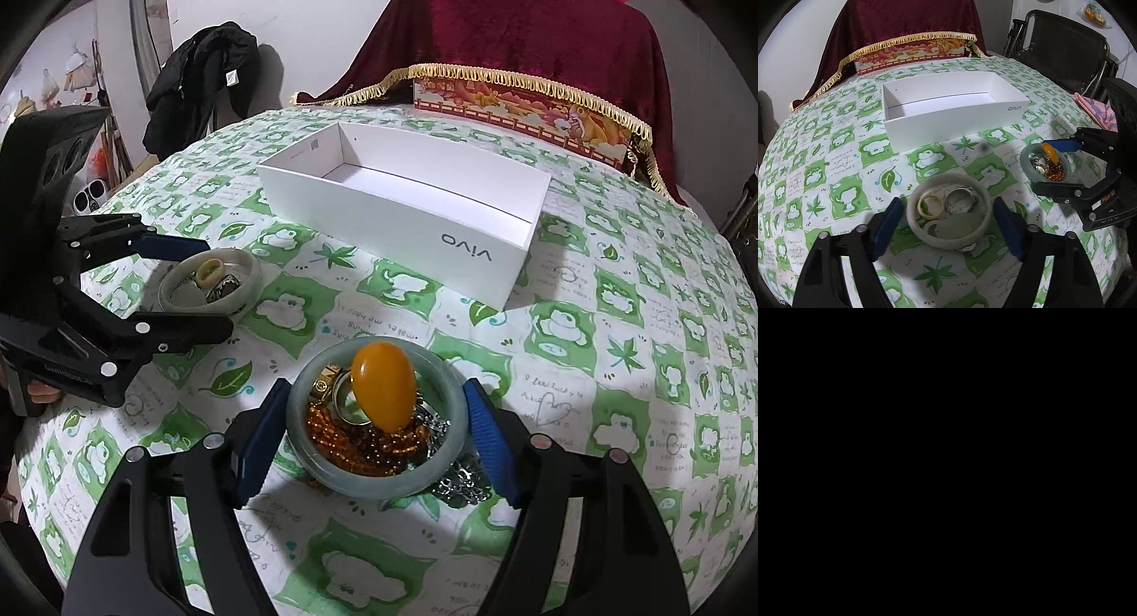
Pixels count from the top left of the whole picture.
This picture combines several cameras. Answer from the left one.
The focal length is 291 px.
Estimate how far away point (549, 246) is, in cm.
17.6
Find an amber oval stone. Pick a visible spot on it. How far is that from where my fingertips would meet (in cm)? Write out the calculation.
Where the fingertips would meet: pixel (378, 389), depth ≈ 12.9 cm
Amber oval stone: pixel (384, 393), depth ≈ 9.4 cm
Ahead = object depth - fingertip depth = 9.4 - 12.9 = -3.5 cm
Right of the fingertips ≈ 0.2 cm
Down from the fingertips ≈ -0.8 cm
Total distance = √(ahead² + right² + down²) = √((-3.5)² + 0.2² + (-0.8)²) = 3.6 cm
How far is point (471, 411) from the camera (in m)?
0.100
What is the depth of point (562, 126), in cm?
32.8
